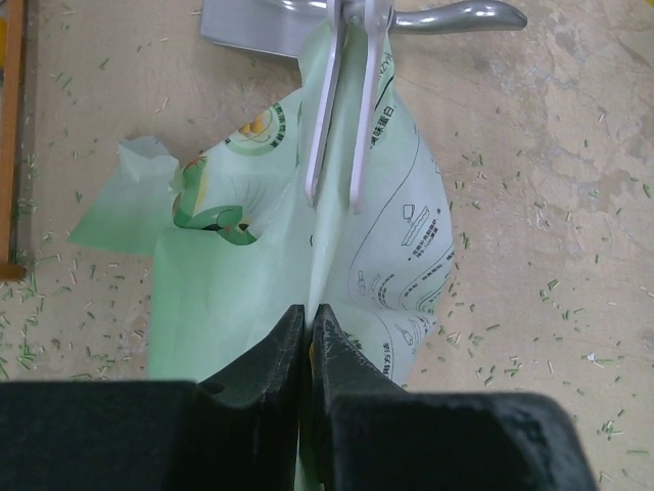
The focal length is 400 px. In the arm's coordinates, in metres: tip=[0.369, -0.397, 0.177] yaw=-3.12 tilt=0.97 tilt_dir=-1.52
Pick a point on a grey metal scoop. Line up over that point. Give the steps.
Grey metal scoop: at (262, 26)
Where the gripper would land: (327, 310)
Offset right in the picture ≈ -0.049 m
Offset up in the picture ≈ 0.214 m
Picture right, in the arm's axes = (cos(yaw), sin(yaw)) = (cos(-3.12), sin(-3.12)) = (-1.000, -0.022)
Picture up, in the arm's axes = (-sin(yaw), cos(yaw)) = (0.022, -1.000)
Move = offset right * picture right + offset up * picture up = -0.049 * (-1.000, -0.022) + 0.214 * (0.022, -1.000) = (0.054, -0.213) m
Goal = tip + move = (0.369, -0.397) + (0.054, -0.213) = (0.423, -0.610) m
Distance to move = sqrt(0.054^2 + (-0.213)^2) = 0.220 m
Lined up already (within 0.02 m)? 0.220 >= 0.02, so no
